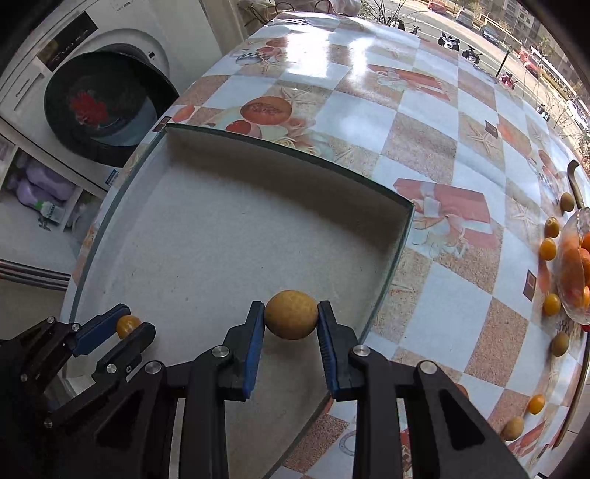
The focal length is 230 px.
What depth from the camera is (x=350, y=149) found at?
0.544 feet

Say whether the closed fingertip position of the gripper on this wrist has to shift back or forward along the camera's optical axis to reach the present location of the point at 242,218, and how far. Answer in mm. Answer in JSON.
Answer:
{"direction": "forward", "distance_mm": 31}

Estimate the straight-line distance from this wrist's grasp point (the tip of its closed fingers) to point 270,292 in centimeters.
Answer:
2.3

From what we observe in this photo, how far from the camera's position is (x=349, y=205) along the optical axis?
0.476 feet

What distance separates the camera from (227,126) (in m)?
0.190

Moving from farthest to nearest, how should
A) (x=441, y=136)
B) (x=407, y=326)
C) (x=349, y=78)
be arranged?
1. (x=349, y=78)
2. (x=441, y=136)
3. (x=407, y=326)

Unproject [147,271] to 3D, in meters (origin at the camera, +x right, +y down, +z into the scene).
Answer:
(-0.118, 0.016, 0.162)

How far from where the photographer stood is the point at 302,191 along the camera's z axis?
0.156 metres

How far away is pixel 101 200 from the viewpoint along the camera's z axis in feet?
2.243

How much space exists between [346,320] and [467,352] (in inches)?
4.04

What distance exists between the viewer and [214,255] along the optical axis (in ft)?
0.511

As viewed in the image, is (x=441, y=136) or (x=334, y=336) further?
(x=441, y=136)

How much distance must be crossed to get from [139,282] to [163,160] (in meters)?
0.112

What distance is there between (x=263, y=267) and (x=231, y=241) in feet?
0.101

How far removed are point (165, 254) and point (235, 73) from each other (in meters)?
0.235

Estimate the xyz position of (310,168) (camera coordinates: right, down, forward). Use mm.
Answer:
(13, -53, 137)

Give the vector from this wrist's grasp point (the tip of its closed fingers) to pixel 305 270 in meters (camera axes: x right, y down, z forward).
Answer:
(0.009, -0.025, 0.016)

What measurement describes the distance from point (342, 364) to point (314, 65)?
0.292 metres

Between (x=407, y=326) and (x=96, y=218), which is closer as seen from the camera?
(x=407, y=326)

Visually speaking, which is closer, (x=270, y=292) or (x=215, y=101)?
(x=270, y=292)

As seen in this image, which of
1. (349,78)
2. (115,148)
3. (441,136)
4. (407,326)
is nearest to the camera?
(407,326)

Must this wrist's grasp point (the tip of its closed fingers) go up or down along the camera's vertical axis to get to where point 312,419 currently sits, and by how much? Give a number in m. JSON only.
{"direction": "down", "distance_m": 0.053}

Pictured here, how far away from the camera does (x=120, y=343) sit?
0.347 feet

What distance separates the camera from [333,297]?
0.140 meters

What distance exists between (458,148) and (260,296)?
21.8 centimetres

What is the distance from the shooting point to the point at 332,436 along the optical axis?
11.8 centimetres

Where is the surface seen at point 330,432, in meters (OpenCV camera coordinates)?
(0.029, 0.126, 0.119)
